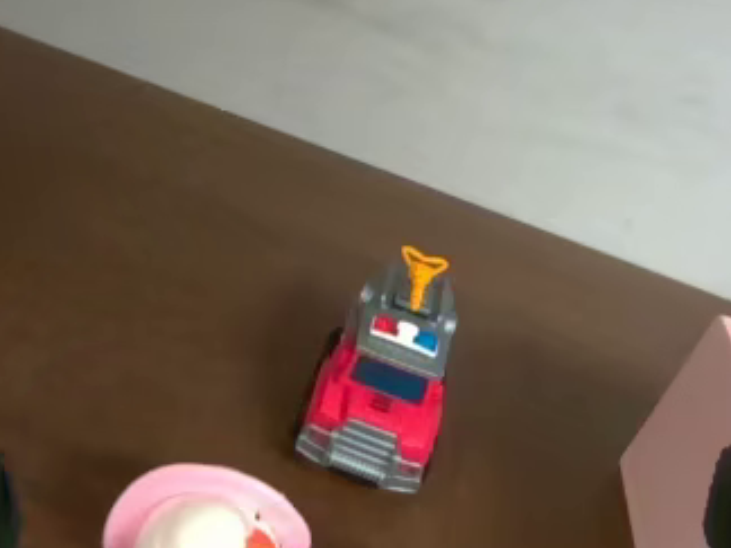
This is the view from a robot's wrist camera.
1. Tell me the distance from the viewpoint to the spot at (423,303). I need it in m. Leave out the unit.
0.331
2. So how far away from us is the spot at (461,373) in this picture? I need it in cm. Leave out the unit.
42.7
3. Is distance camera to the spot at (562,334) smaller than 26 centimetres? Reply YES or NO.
NO
